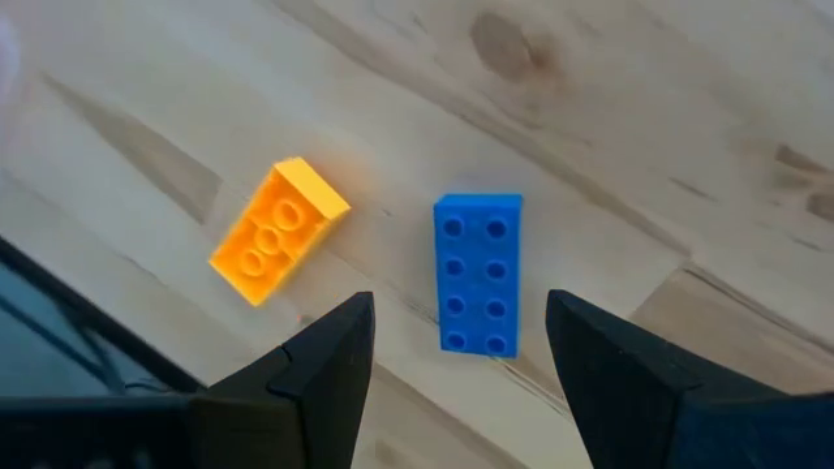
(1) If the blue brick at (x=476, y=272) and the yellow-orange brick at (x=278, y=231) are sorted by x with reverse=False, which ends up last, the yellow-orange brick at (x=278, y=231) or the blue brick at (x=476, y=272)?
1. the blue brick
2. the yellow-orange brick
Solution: 1. the blue brick
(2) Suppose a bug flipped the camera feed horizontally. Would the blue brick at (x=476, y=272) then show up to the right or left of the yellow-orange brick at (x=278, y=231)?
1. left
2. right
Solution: 1. left
